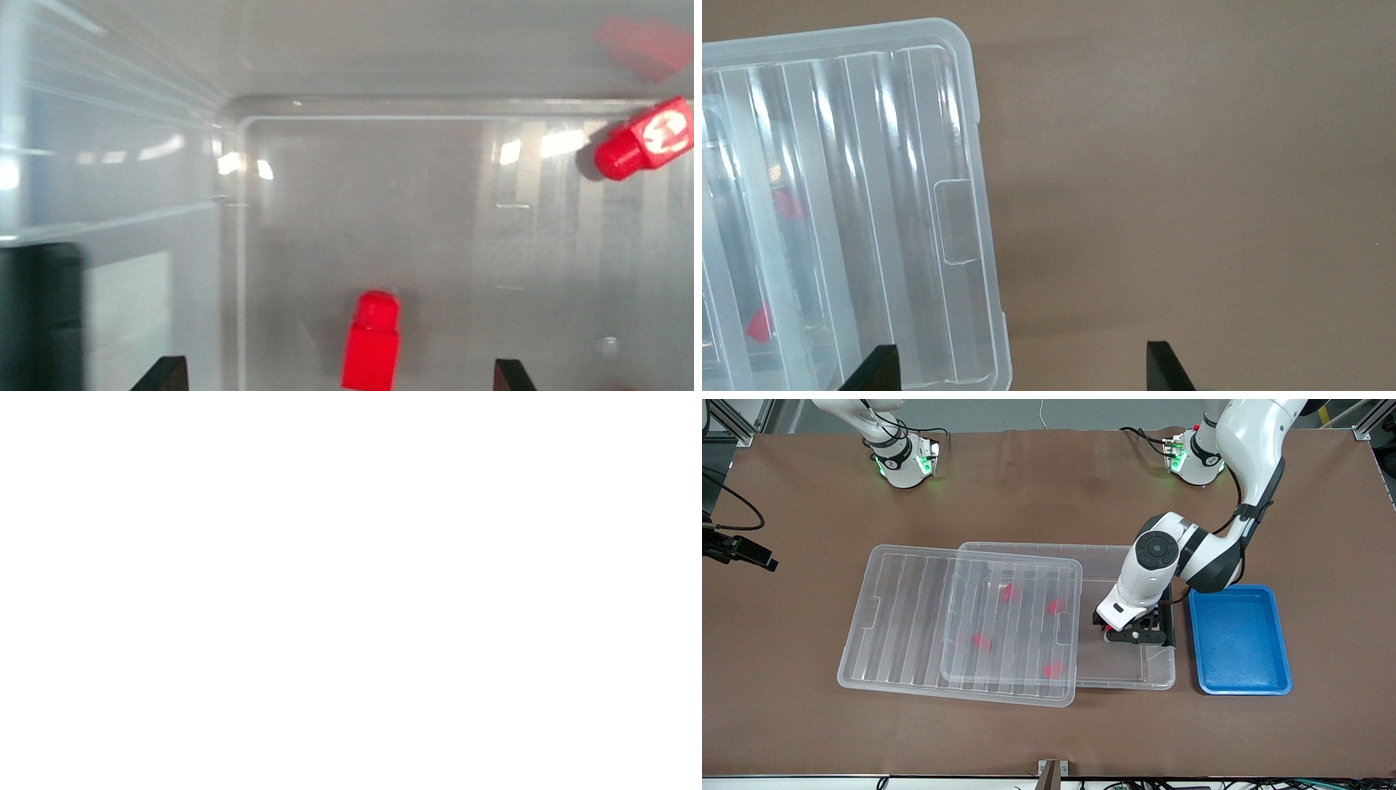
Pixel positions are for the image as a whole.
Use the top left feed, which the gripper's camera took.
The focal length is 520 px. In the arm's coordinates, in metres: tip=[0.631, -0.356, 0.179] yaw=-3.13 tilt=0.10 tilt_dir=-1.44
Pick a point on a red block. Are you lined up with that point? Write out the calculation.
Red block: pixel (372, 343)
Going straight down, the gripper lands at: (360, 296)
Offset right in the image ~ 0.007 m
Offset up in the image ~ -0.026 m
Image right, in the arm's axes = (cos(yaw), sin(yaw)) = (cos(-3.13), sin(-3.13)) = (-1.000, -0.012)
Image up, in the arm's axes = (-sin(yaw), cos(yaw)) = (0.012, -1.000)
Move = offset right * image right + offset up * image up = 0.007 * (-1.000, -0.012) + (-0.026) * (0.012, -1.000) = (-0.007, 0.026) m
Target = tip + move = (0.631, -0.356) + (-0.007, 0.026) = (0.624, -0.330) m
Length of the move = sqrt((-0.007)**2 + 0.026**2) = 0.027 m
Lined up (within 0.02 m)? 0.027 >= 0.02, so no
